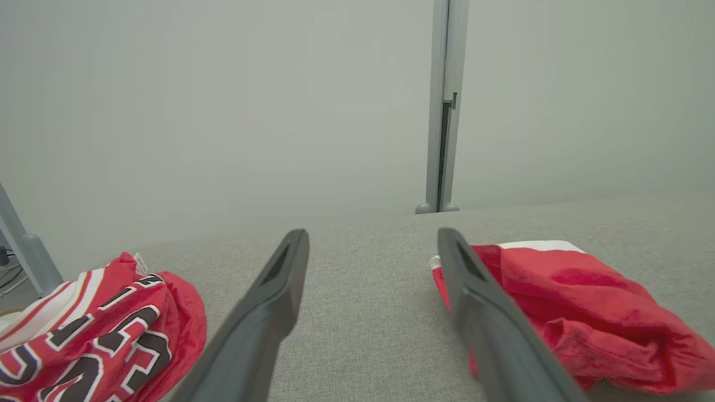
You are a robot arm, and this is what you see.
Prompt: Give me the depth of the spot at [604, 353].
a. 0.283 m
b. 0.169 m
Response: b

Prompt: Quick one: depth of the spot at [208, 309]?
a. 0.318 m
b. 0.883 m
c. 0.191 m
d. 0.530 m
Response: a

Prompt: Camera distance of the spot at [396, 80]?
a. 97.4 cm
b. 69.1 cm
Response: b

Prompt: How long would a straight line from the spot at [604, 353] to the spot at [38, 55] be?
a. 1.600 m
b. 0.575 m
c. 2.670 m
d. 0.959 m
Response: d

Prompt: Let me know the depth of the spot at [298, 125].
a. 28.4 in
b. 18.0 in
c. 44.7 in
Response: a

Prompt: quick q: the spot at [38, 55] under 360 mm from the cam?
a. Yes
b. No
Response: b

